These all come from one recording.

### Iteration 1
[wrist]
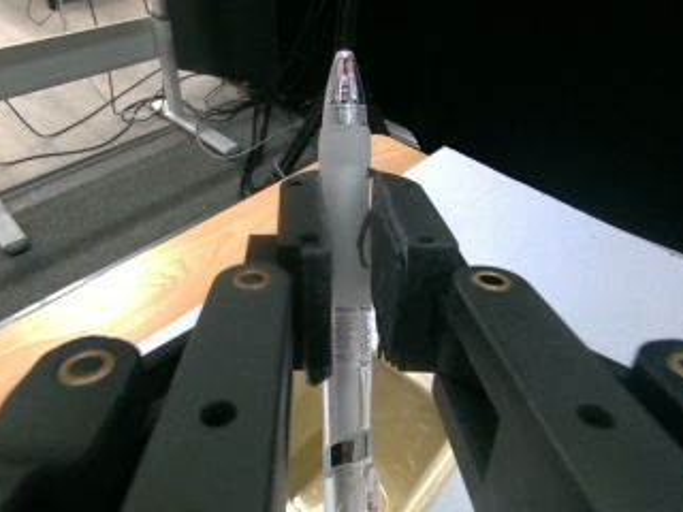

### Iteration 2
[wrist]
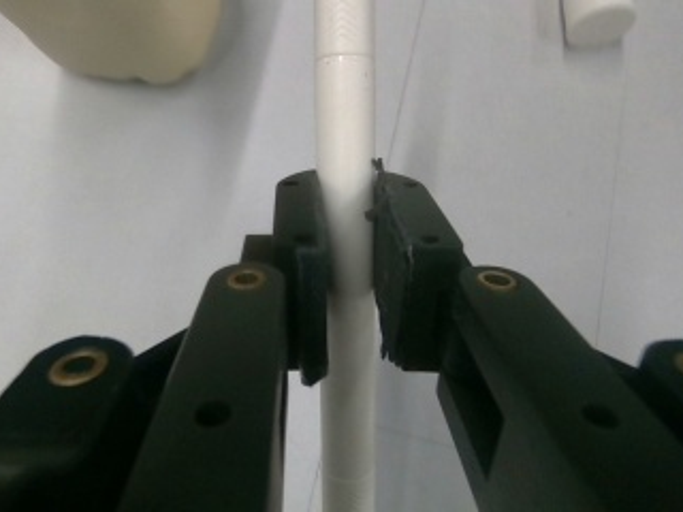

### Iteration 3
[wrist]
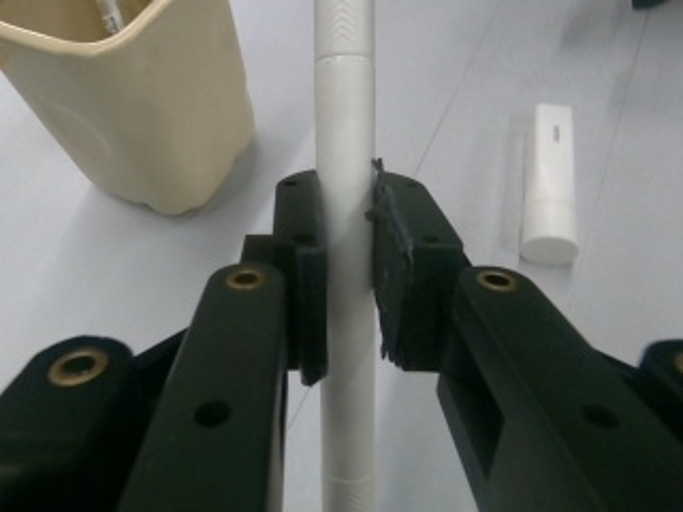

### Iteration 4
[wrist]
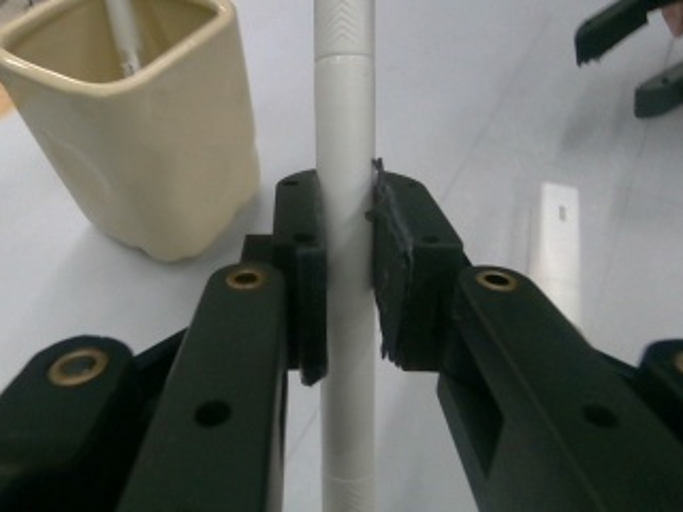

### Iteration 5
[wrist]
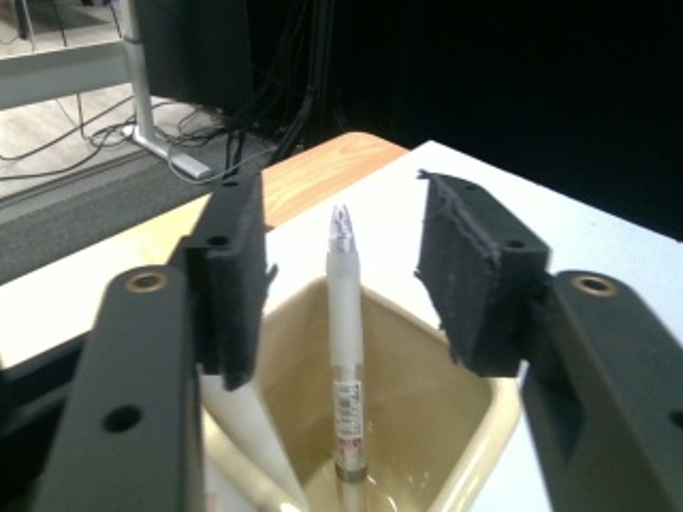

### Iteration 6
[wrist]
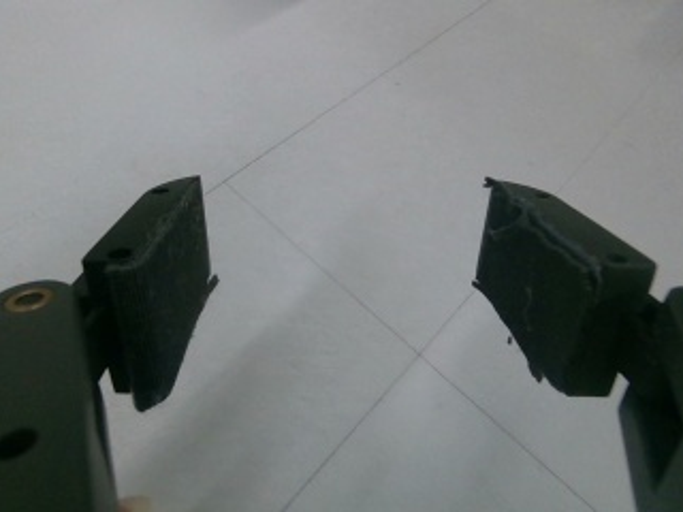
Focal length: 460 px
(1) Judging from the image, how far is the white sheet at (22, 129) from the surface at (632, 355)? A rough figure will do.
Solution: ~20 cm
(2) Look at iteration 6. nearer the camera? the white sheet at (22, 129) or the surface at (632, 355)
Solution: the surface at (632, 355)
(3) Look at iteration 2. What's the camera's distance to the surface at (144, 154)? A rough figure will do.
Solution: ~21 cm
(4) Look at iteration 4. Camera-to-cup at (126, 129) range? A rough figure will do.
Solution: ~16 cm
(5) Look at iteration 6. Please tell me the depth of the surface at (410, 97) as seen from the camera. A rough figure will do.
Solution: ~21 cm
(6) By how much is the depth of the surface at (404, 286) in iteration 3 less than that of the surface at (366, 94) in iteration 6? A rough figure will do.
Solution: 12 cm
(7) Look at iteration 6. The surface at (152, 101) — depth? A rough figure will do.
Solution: ~18 cm
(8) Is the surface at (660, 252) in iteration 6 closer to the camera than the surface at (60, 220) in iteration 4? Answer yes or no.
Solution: yes
